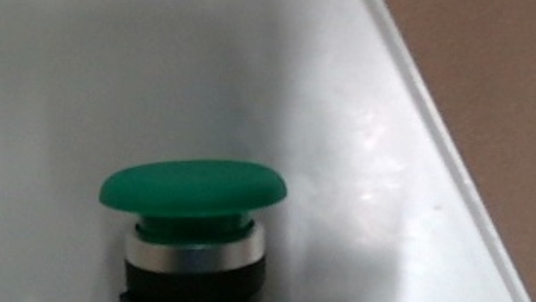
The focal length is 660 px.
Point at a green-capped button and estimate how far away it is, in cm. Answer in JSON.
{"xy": [187, 201], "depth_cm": 13.8}
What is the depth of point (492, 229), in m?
0.24
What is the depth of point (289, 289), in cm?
17.6
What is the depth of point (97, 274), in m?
0.17
